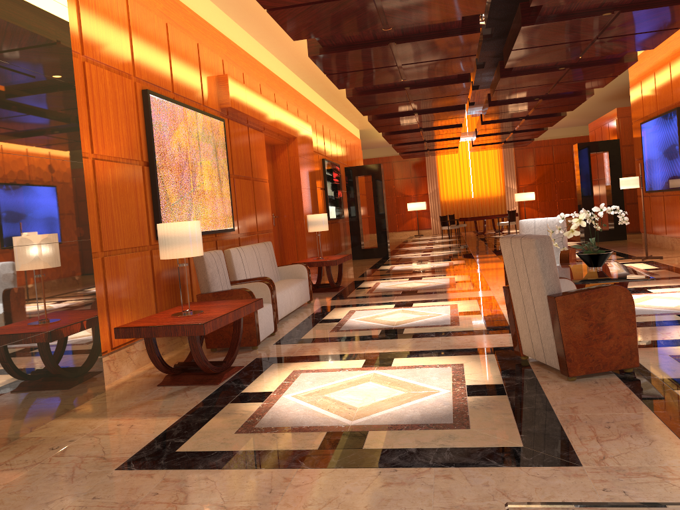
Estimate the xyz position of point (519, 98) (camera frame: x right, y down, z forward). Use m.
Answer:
(3.85, -2.85, 12.61)

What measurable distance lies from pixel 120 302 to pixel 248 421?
199 cm

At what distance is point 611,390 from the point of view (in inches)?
142

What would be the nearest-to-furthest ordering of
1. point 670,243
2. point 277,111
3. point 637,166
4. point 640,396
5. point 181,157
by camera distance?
point 640,396, point 181,157, point 277,111, point 670,243, point 637,166

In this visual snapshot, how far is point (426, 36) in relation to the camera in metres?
7.28

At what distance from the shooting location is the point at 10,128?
3819mm

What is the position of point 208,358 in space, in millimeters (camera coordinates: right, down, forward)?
(-1223, 1176, 5457)

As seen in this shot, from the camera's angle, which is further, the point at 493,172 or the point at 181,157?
the point at 493,172

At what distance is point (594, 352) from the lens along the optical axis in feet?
12.5

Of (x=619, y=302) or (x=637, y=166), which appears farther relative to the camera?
(x=637, y=166)

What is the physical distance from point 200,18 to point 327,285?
4.51m

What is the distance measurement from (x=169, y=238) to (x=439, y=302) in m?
4.04

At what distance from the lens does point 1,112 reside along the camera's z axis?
3.75 m

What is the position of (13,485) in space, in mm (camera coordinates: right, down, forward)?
(-1641, 1279, 2959)

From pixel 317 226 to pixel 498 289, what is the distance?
299cm

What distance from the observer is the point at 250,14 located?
331 inches

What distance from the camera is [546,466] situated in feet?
8.71

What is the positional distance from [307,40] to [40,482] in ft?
19.7

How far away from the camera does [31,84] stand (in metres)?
4.05

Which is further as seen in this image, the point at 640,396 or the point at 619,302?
the point at 619,302

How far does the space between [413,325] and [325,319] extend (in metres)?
1.22

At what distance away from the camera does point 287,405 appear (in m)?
3.86

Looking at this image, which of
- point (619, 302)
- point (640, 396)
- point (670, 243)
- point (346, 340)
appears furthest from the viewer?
point (670, 243)
